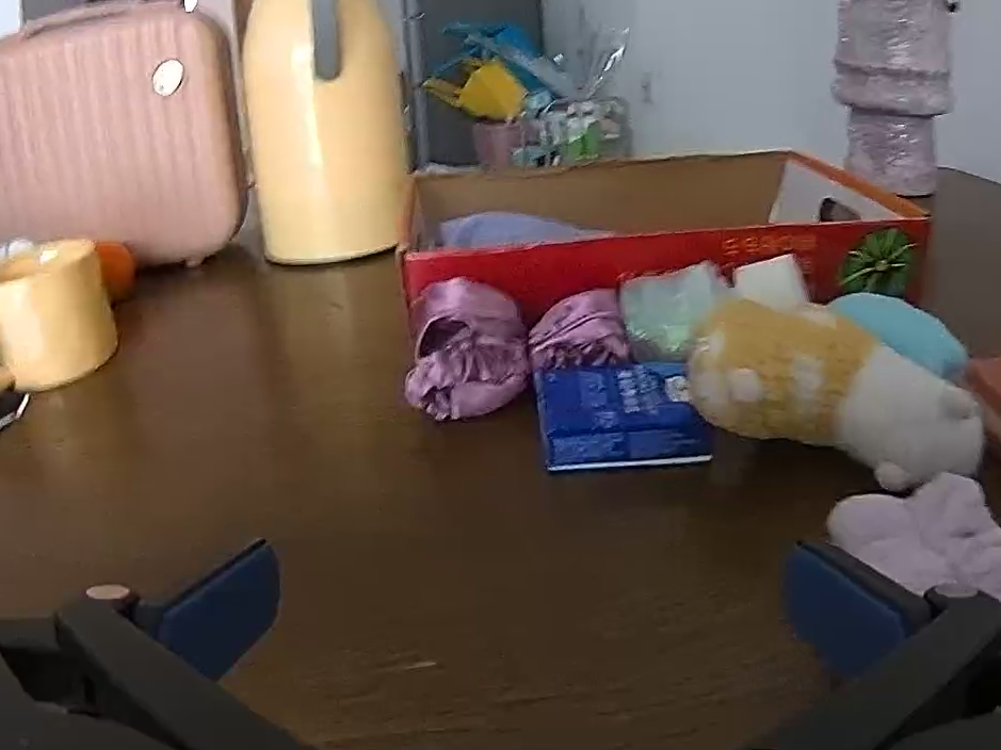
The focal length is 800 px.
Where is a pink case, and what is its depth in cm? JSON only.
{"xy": [91, 124], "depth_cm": 60.2}
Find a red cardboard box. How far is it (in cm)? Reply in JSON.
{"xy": [683, 210], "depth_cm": 67.0}
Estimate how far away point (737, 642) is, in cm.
24.9
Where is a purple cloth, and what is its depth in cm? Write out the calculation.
Location: (470, 340)
Endpoints: (467, 279), (467, 418)
Size in pixels = 418 - 279 = 139 px
Actual size ≈ 6.9 cm
Depth = focal length * actual size / size in pixels = 800 * 6.9 / 139 = 39.7 cm
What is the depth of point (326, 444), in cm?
38.7
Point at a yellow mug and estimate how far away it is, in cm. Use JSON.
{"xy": [44, 306], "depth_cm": 44.8}
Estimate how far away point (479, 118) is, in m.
2.933
